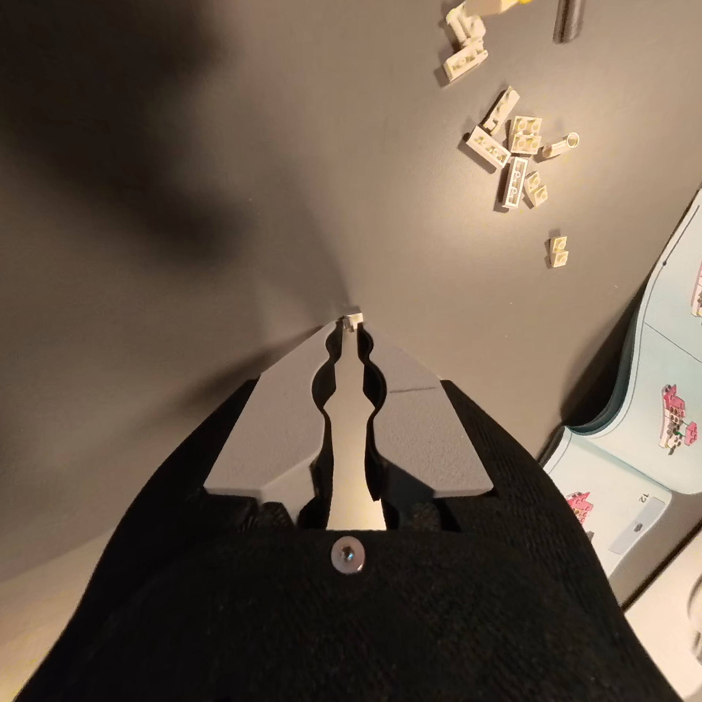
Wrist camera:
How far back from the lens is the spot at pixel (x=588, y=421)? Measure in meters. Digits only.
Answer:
0.208
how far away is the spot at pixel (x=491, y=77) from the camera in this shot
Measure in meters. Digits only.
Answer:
0.151
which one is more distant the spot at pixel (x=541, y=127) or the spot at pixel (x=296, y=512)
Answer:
spot at pixel (x=541, y=127)
